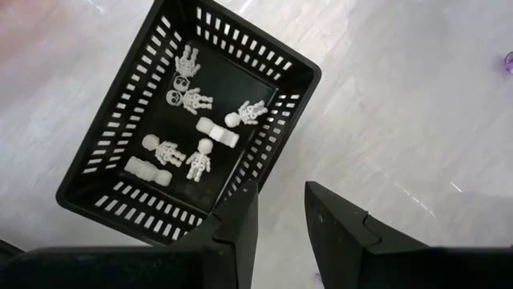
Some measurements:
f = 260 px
[INFO] the small white skeleton-hand trinket at pixel [198, 160] forward offset from the jaw tips along the approach axis: 96 mm
[INFO] the small white skeleton-hand trinket at pixel [198, 160] L/R of the fingertips: left
